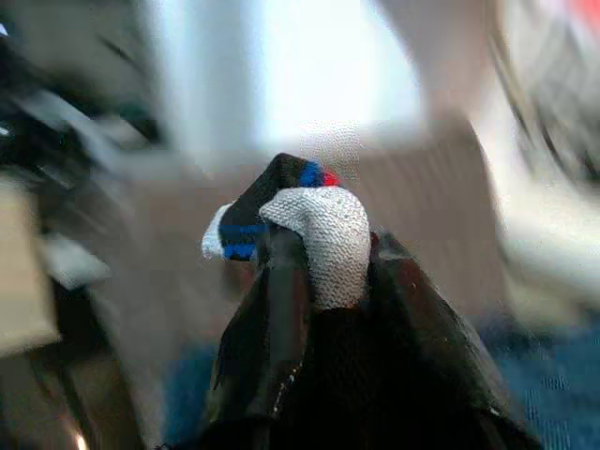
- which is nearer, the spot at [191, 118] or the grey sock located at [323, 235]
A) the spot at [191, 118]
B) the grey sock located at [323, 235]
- B
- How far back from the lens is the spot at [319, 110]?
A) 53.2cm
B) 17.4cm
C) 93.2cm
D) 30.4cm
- D
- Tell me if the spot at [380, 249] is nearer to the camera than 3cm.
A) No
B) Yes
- A
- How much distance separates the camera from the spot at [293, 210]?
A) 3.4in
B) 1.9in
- A
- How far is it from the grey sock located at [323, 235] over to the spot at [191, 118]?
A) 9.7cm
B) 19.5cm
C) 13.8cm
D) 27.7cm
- D
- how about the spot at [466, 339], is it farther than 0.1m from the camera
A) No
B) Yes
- A
